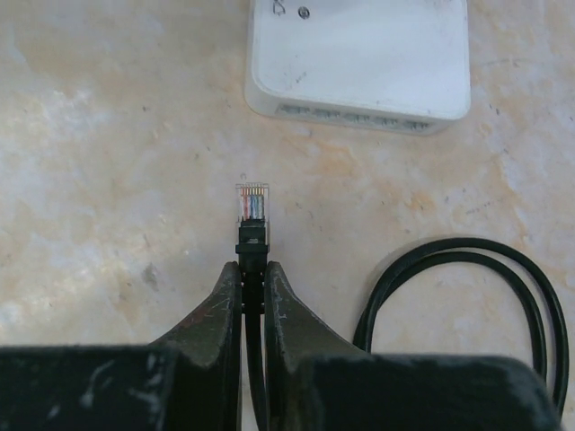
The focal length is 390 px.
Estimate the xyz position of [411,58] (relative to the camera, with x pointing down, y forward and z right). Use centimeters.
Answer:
(-7.1, 17.9, 5.6)

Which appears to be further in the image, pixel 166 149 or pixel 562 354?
pixel 562 354

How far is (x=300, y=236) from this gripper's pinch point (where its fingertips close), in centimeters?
3.7

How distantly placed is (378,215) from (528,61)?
0.132m

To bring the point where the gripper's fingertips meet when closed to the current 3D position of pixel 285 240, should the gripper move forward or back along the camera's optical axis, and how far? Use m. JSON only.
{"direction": "forward", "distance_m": 0.029}

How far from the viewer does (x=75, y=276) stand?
0.153 meters

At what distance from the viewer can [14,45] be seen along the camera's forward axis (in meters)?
0.158

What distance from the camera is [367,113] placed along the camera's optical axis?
176 mm

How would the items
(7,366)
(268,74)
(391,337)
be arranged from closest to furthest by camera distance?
(7,366) < (268,74) < (391,337)

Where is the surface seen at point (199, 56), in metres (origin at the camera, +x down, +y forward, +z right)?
(-0.074, 0.178, -0.041)

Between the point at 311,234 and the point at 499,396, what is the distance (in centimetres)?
14.9

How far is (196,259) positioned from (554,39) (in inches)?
9.41

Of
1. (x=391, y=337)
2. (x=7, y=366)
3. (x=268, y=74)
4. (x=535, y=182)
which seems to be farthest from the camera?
(x=535, y=182)

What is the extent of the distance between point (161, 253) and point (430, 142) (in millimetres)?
144

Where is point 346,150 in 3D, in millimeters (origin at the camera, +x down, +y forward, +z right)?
(-32, 191, 28)

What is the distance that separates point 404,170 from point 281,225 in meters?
0.070

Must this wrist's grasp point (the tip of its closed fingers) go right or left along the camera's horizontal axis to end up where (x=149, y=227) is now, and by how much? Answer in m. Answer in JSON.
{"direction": "left", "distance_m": 0.047}

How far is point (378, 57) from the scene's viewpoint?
17.5 centimetres

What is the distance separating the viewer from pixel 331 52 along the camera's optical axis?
16.9 cm

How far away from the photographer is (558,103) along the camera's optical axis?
227 millimetres

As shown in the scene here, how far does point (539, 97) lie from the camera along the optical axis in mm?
225

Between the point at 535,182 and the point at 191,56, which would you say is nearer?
the point at 191,56

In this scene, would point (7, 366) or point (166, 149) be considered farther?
point (166, 149)

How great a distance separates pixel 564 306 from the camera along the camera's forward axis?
0.693 ft

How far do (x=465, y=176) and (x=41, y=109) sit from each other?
8.00 inches

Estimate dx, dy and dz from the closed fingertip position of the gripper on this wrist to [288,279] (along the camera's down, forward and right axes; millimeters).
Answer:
(7, 27, 12)

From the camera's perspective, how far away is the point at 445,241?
19.6 cm
